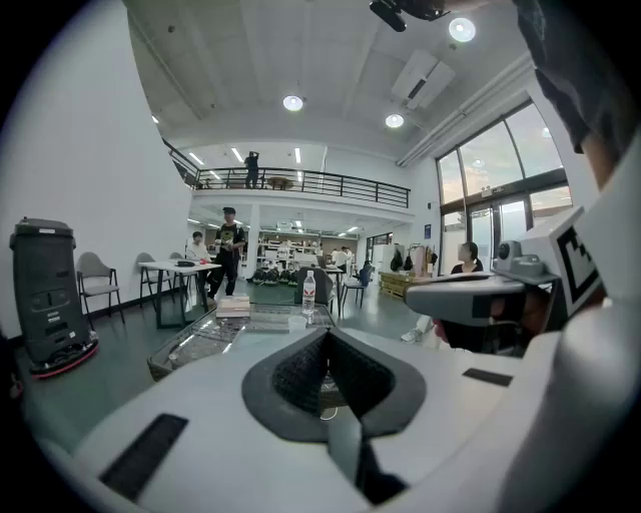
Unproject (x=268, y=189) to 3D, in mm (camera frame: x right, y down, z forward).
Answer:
(-1589, -1938, 4056)

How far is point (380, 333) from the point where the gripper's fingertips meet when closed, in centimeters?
205.0

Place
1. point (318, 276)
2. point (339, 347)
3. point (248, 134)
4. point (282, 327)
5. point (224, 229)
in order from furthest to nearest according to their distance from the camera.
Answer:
point (248, 134) → point (224, 229) → point (318, 276) → point (282, 327) → point (339, 347)

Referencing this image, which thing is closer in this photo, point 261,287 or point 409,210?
point 261,287

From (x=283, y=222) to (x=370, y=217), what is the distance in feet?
9.391

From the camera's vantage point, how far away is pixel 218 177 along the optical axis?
13.323 ft

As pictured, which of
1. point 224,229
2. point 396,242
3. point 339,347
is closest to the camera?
point 339,347

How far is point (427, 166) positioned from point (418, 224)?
2.051m

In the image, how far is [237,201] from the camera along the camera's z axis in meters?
3.955

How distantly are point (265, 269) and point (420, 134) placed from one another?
6.290m

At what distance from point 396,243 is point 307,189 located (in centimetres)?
364.9

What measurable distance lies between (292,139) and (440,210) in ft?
16.793

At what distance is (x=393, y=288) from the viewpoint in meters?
3.781

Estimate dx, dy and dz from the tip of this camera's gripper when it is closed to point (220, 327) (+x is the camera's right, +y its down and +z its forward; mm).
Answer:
(-431, 240, 410)

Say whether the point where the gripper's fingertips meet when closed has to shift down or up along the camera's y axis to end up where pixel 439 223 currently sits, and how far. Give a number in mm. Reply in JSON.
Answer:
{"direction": "up", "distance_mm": 1006}

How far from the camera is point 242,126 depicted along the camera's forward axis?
351.0 centimetres

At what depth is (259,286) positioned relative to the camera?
348.7 cm

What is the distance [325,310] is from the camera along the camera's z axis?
33.44 inches

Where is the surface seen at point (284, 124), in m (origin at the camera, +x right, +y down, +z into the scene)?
(-1.178, -4.030, 3.684)

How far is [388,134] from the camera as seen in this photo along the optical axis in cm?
390.8

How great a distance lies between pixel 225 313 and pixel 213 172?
560.3 cm

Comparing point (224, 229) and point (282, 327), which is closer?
point (282, 327)

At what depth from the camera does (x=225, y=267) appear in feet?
6.920

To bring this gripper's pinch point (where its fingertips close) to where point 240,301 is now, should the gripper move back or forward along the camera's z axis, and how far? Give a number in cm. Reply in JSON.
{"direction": "forward", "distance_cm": 63.6}

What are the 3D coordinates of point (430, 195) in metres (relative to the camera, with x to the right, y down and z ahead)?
(3.391, -1.922, 4.034)

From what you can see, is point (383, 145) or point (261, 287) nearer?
point (261, 287)

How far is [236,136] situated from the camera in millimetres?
3764
